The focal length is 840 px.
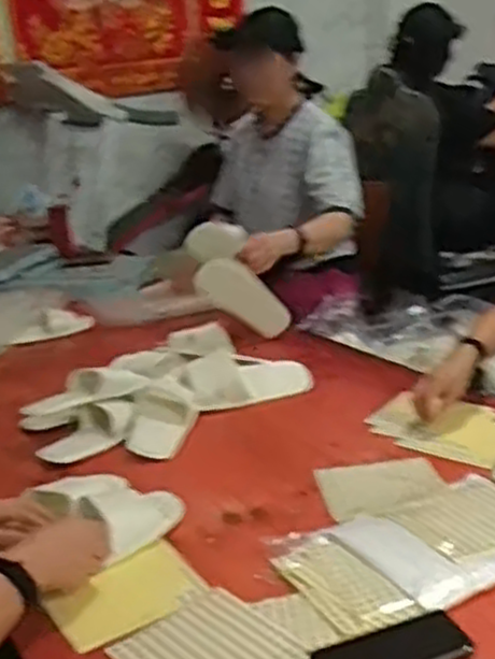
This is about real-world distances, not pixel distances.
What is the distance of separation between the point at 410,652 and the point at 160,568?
14.45 inches

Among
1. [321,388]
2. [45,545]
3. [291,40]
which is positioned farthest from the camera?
[291,40]

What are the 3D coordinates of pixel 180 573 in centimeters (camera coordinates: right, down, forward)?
(-8.8, 32.0, 109.2)

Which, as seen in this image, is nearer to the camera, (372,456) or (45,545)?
(45,545)

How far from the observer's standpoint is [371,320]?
6.640 ft

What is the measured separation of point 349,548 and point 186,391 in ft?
1.762

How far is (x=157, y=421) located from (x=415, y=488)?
47.9 centimetres

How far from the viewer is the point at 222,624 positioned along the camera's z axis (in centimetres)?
93.0

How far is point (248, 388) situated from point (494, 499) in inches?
20.30

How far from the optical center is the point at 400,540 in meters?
1.035

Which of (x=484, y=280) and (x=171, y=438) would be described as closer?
(x=171, y=438)

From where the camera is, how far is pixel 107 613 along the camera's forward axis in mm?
1008

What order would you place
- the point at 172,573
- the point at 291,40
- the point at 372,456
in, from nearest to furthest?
the point at 172,573
the point at 372,456
the point at 291,40

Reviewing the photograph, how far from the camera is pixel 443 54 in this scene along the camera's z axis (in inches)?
99.73

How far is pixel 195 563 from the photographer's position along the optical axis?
1.106 meters

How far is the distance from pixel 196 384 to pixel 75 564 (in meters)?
0.544

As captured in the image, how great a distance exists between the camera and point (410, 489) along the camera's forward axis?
1.139 meters

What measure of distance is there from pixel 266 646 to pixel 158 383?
0.681 m

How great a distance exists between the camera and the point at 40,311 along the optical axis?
2.032 m

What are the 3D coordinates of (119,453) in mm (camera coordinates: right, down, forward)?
(-212, 206, 1391)

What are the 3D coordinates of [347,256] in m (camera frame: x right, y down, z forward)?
(0.288, -0.211, 2.428)

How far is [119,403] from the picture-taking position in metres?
1.459

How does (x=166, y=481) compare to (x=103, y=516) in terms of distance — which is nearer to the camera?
(x=103, y=516)
